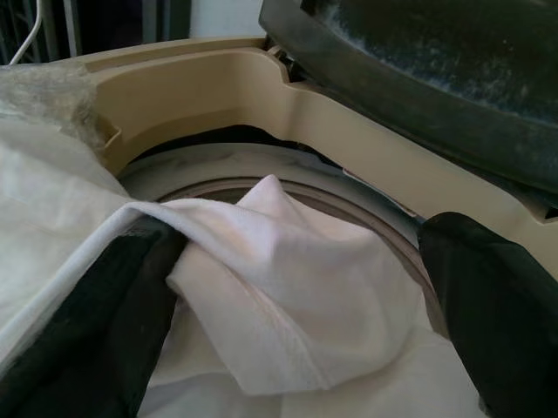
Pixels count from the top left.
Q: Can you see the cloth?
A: Yes.
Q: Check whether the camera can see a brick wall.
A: No.
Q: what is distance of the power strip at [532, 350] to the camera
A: I can't tell, because I don't see any power strip.
